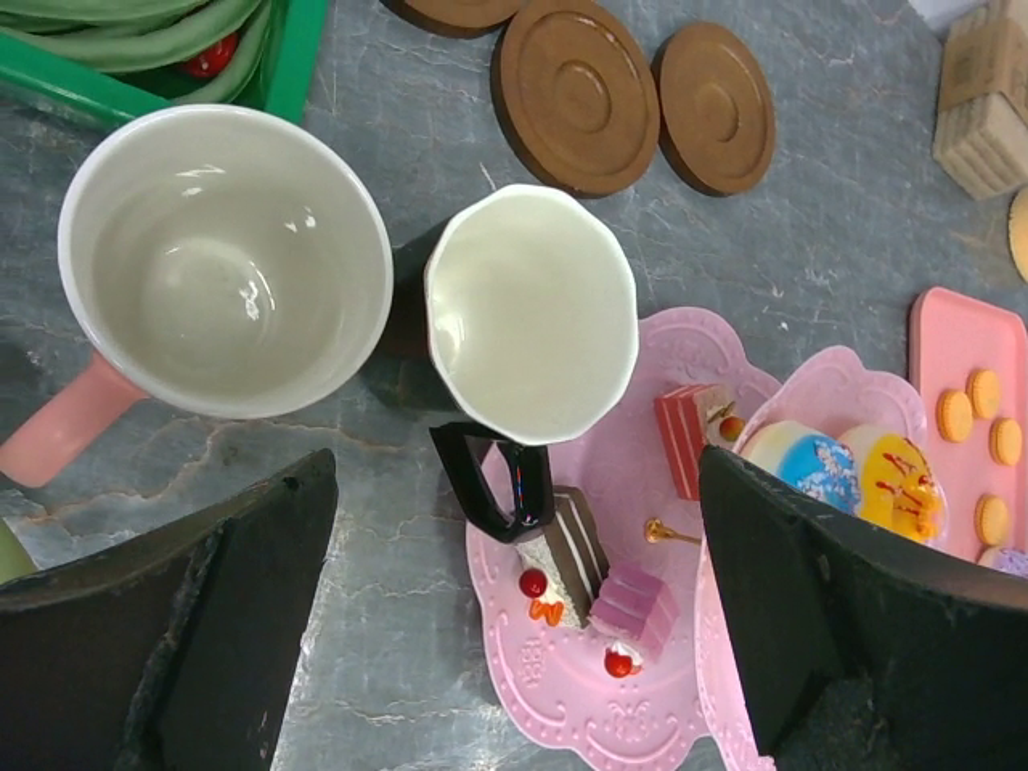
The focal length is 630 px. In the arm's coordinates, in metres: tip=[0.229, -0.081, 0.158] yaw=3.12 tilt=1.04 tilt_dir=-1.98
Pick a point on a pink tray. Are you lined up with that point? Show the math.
Pink tray: at (640, 722)
Where the gripper would land, going straight down: (333, 449)
Offset right in the picture ≈ 0.172 m
Offset up in the picture ≈ -0.157 m
Picture right, in the arm's axes = (cos(yaw), sin(yaw)) = (cos(3.12), sin(3.12)) = (-1.000, 0.022)
Picture up, in the arm's axes = (-sin(yaw), cos(yaw)) = (-0.022, -1.000)
Move = offset right × picture right + offset up × picture up = 0.172 × (-1.000, 0.022) + (-0.157) × (-0.022, -1.000) = (-0.169, 0.161) m
New position = tip + move = (0.229, -0.081) + (-0.169, 0.161) = (0.060, 0.080) m
Distance to move = √((-0.169)² + 0.161²) = 0.233 m
Lined up (within 0.02 m)? 0.233 ≥ 0.02, so no
